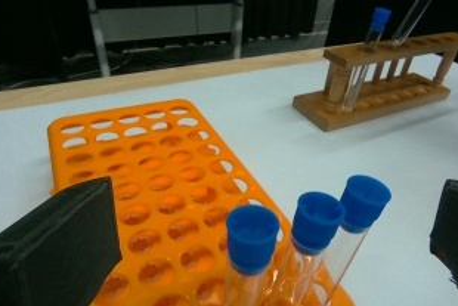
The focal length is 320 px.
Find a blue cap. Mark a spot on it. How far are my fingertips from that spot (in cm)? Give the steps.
Where the fingertips would meet: at (271, 199), depth ≈ 11.4 cm
Blue cap: at (251, 219), depth ≈ 10.0 cm
Forward = object depth - fingertip depth = 10.0 - 11.4 = -1.4 cm
Right of the fingertips ≈ -0.7 cm
Down from the fingertips ≈ 0.5 cm
Straight-line distance = √(forward² + right² + down²) = √((-1.4)² + (-0.7)² + 0.5²) = 1.6 cm
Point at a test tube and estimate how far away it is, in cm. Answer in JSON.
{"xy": [318, 218], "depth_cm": 11.0}
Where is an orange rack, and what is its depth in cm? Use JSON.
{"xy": [151, 144], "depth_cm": 25.2}
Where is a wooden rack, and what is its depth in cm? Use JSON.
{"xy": [395, 92], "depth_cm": 44.4}
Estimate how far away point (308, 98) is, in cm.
40.6
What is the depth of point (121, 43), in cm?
201.2
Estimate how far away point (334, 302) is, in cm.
16.0
